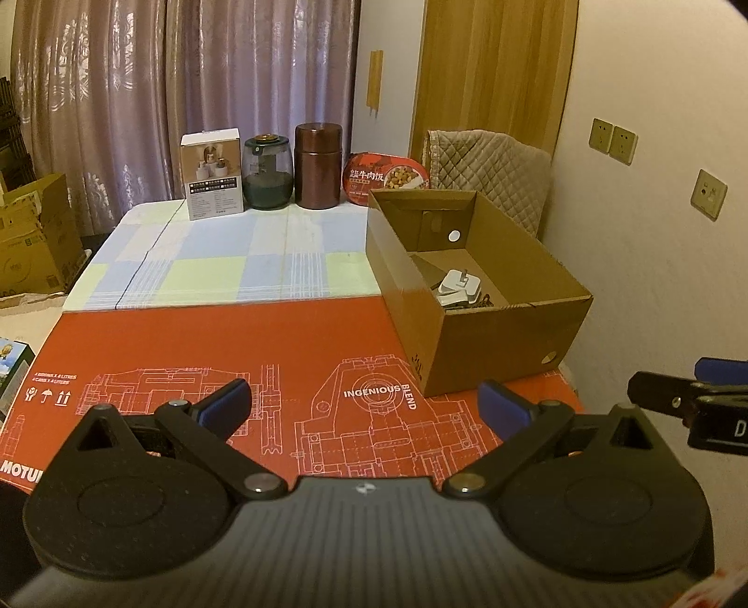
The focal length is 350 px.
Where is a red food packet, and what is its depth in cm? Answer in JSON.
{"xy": [367, 171], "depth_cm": 78.7}
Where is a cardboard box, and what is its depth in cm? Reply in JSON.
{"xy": [520, 336], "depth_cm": 36.6}
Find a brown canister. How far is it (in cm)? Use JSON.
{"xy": [318, 153], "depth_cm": 72.2}
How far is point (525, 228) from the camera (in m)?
0.989
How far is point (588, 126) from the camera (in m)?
0.783
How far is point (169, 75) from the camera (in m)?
1.111
